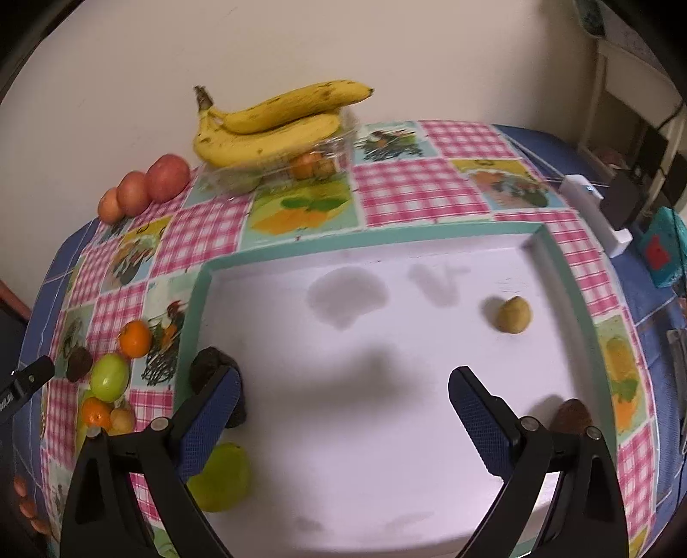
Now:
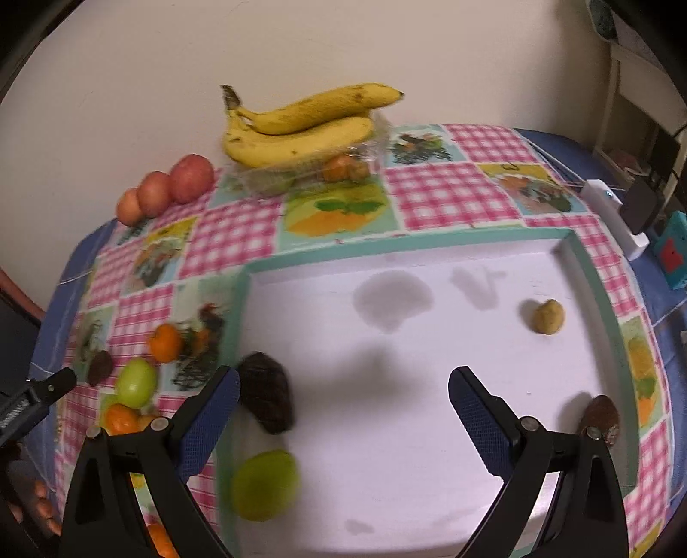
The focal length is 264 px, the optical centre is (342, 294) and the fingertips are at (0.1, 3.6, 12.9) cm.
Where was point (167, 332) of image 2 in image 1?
[138, 328]
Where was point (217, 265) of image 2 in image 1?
[184, 263]
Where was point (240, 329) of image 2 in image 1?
[201, 325]
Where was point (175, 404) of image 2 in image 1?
[144, 398]
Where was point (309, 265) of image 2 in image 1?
[268, 262]
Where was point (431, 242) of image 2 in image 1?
[391, 238]
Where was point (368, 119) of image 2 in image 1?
[336, 117]
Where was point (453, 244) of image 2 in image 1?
[415, 240]
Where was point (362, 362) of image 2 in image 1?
[313, 358]
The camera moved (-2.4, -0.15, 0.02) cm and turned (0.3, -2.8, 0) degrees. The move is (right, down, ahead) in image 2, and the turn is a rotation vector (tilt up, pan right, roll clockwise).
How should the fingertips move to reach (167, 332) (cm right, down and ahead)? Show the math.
In image 1: (138, 328)
Lens distortion: too large to triangulate
Estimated depth ≈ 19.2 cm
Right of the camera ≈ -15.2 cm
Down from the camera ≈ 3.3 cm
From the fingertips = (right, down, depth) - fingertips = (-15.2, 3.3, 19.2) - (0.1, 3.6, 12.9) = (-15.3, -0.3, 6.3) cm
Between the fingers? no
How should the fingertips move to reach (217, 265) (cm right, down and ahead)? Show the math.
In image 1: (184, 263)
Lens distortion: too large to triangulate
Estimated depth ≈ 24.7 cm
Right of the camera ≈ -12.8 cm
Down from the camera ≈ -3.0 cm
From the fingertips = (right, down, depth) - fingertips = (-12.8, -3.0, 24.7) - (0.1, 3.6, 12.9) = (-12.9, -6.6, 11.8) cm
Between the fingers? no
